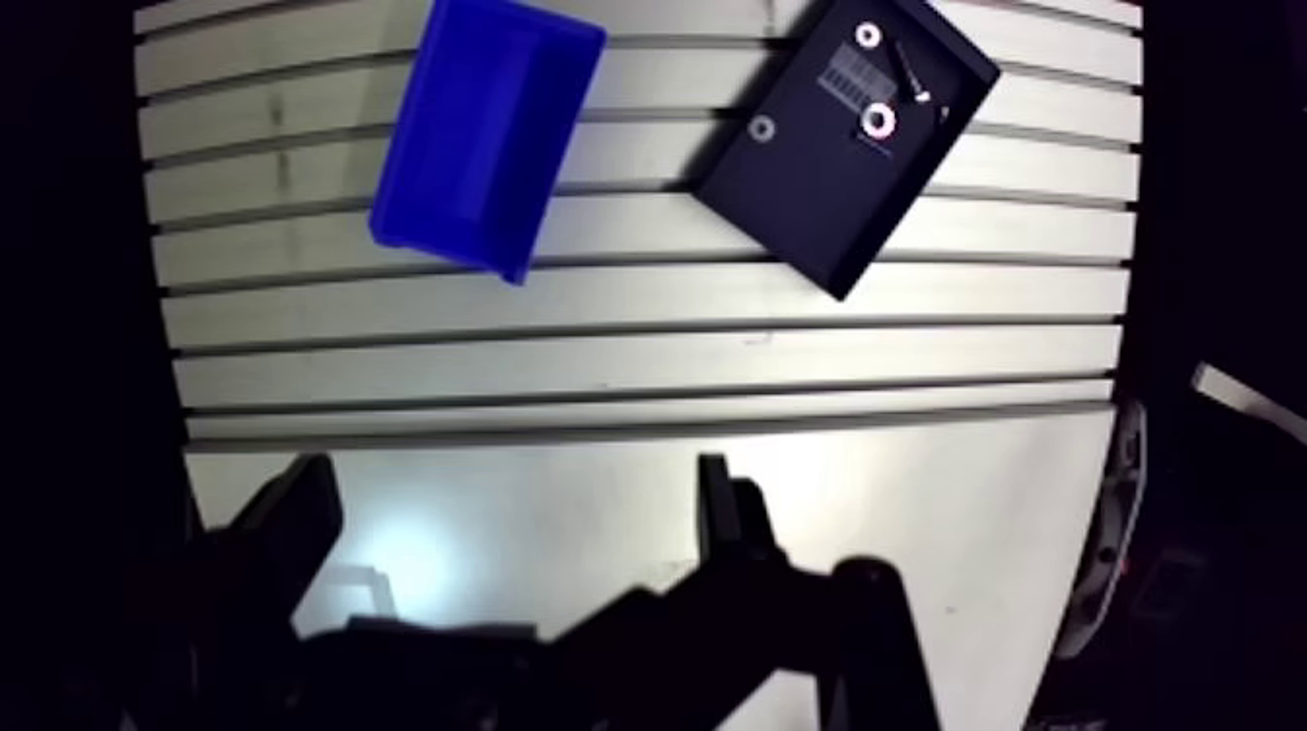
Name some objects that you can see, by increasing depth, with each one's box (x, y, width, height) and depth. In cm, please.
1. blue plastic bin: [370, 0, 235, 284], 46.3 cm
2. metal bolt: [747, 115, 29, 29], 47.9 cm
3. metal washer: [860, 101, 37, 39], 48.0 cm
4. black tray: [694, 0, 306, 299], 49.2 cm

